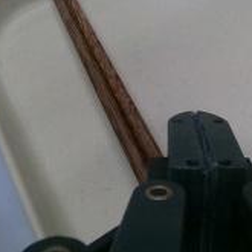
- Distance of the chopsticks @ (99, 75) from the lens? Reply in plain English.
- Seen from the camera, the chopsticks @ (99, 75) lies at a depth of 13.7 centimetres.
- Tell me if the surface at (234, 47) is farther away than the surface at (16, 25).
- no
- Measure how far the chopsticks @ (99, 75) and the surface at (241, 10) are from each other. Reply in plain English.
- Measured point to point, the chopsticks @ (99, 75) and the surface at (241, 10) are 7.1 centimetres apart.
